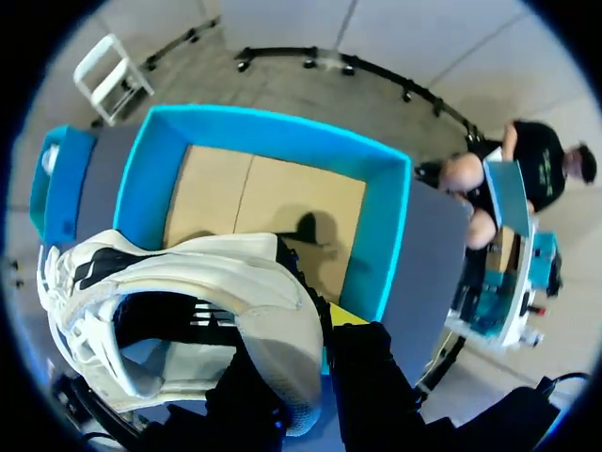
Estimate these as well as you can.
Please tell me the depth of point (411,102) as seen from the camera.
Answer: Its depth is about 123.0 cm.
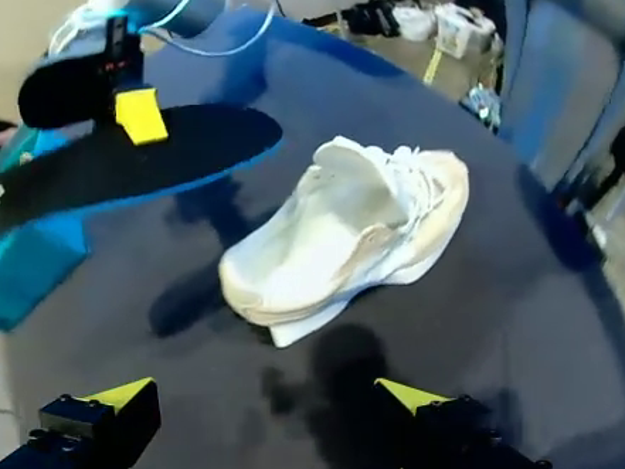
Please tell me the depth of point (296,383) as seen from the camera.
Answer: Its depth is about 27.7 cm.
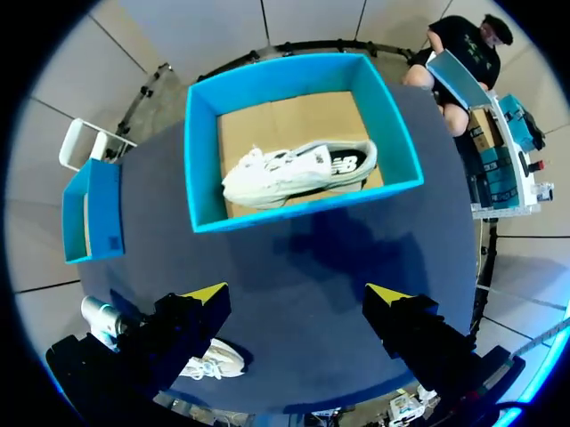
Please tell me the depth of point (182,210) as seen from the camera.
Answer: Its depth is about 39.8 cm.
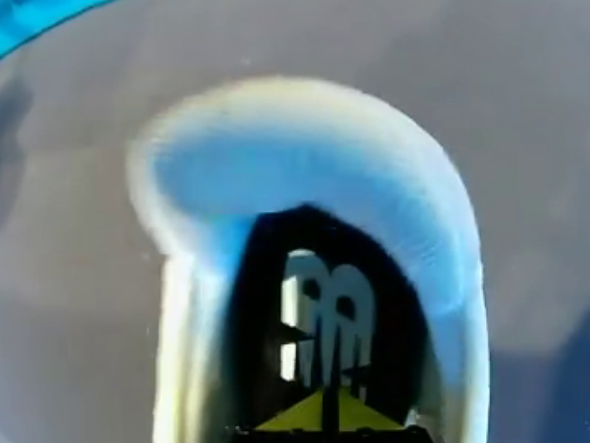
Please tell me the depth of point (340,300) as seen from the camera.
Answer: Its depth is about 10.7 cm.
